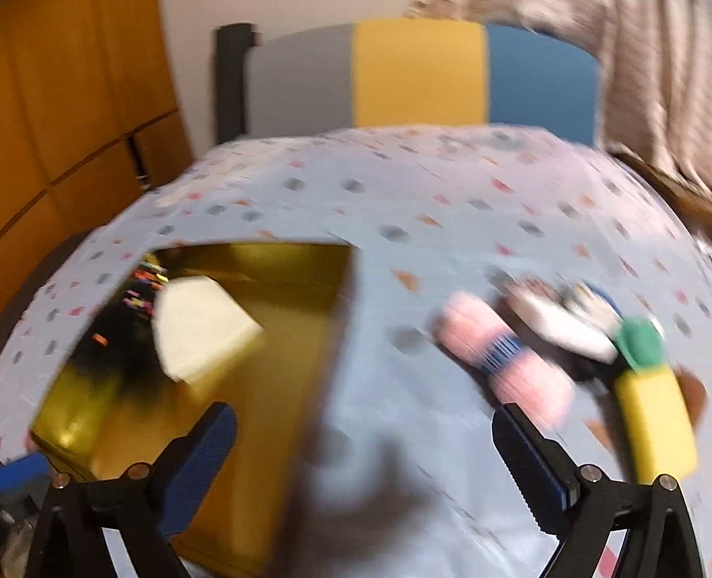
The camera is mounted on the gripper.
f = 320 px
Could you estimate how far point <510, 423> is from the camera? Answer in a sentence.
=> In camera coordinates, point <510, 423> has a depth of 9.0 cm.
Where along the depth axis is point <484, 65>, counting from the camera? Answer in a sentence.
=> The camera sees point <484, 65> at a depth of 69.1 cm.
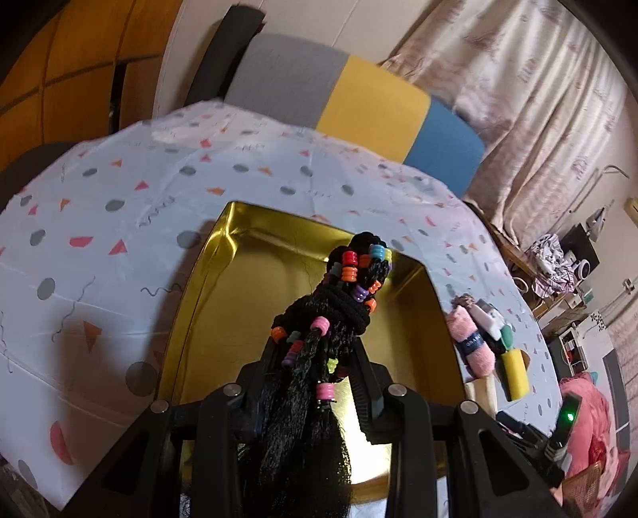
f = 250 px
Could you estimate how far point <462, 274> is from the camera? Answer in a sentence.
=> In camera coordinates, point <462, 274> has a depth of 51.4 cm.
Where along the depth axis is point <325, 306>, counting from the camera? Answer in a sentence.
=> The camera sees point <325, 306> at a depth of 11.5 cm.
